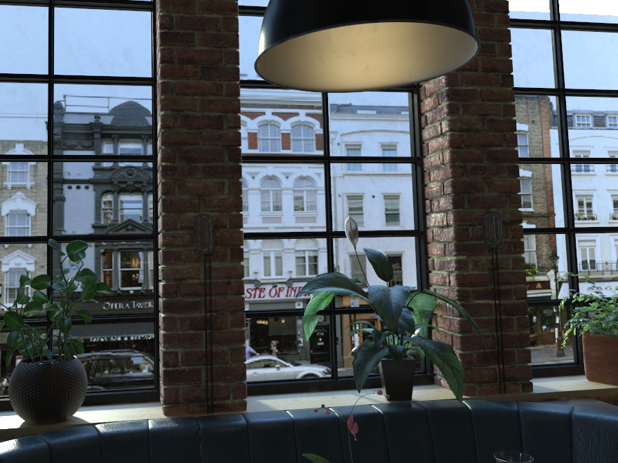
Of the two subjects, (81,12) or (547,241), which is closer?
(81,12)

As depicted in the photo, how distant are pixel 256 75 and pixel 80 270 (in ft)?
3.79

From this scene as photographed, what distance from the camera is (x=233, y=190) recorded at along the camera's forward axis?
7.78ft

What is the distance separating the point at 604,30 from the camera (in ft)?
10.7

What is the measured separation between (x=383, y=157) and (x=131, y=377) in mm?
1475

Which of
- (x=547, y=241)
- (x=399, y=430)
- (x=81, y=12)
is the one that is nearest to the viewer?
(x=399, y=430)

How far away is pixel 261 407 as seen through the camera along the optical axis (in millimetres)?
2392

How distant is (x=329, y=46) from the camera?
67.5 inches

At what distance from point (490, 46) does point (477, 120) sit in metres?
0.34

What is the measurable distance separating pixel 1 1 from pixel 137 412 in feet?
5.88

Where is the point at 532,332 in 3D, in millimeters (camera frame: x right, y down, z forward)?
(1044, 472, 3048)

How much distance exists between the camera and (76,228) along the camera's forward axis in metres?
2.47

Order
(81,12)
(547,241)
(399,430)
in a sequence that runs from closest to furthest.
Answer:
(399,430) → (81,12) → (547,241)

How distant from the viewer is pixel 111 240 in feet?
8.12

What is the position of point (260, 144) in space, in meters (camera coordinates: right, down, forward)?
(-0.22, -0.39, 2.71)

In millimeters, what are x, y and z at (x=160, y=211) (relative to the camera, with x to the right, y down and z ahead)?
(-573, -77, 2316)

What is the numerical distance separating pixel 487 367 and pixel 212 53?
1.71m

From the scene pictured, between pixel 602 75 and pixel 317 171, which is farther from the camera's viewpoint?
pixel 602 75

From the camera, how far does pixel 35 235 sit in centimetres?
242

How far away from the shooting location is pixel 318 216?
9.10 ft

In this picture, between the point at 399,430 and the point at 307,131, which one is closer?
the point at 399,430

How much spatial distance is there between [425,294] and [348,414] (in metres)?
0.68

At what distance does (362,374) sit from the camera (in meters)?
2.37
